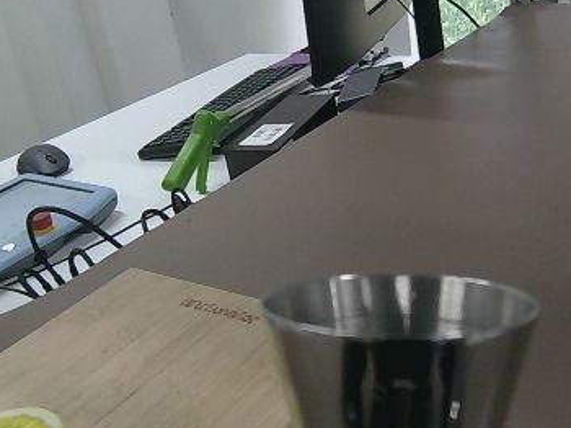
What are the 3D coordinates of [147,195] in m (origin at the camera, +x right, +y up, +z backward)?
(-0.195, 0.027, -1.092)

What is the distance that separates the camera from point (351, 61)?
1.053 metres

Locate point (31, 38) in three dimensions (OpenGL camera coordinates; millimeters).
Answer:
(-866, 602, -2638)

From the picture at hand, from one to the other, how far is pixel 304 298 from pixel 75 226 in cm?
88.3

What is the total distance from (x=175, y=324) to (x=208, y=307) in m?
0.026

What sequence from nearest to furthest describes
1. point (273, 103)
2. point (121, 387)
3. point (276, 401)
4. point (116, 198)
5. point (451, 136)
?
1. point (276, 401)
2. point (121, 387)
3. point (451, 136)
4. point (116, 198)
5. point (273, 103)

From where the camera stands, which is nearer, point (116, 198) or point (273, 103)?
point (116, 198)

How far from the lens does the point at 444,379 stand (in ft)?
0.354

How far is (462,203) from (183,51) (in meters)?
1.909

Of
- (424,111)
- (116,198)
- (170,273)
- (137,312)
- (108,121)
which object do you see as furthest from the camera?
(108,121)

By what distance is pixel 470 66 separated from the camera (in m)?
1.062

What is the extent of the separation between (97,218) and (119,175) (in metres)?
0.189

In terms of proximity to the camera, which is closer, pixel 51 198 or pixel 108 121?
pixel 51 198

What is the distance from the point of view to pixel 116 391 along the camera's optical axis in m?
0.483

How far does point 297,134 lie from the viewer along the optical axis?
1043 mm

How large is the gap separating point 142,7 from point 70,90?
1.392ft

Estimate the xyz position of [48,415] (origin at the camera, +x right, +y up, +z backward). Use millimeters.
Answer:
(-139, -118, -463)

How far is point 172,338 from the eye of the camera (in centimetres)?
52.5

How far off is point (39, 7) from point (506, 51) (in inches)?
74.45

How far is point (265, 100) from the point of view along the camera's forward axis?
1.199 meters

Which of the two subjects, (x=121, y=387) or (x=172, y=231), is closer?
(x=121, y=387)

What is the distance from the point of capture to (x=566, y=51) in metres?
1.050

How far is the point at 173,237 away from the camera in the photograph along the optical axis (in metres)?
0.712
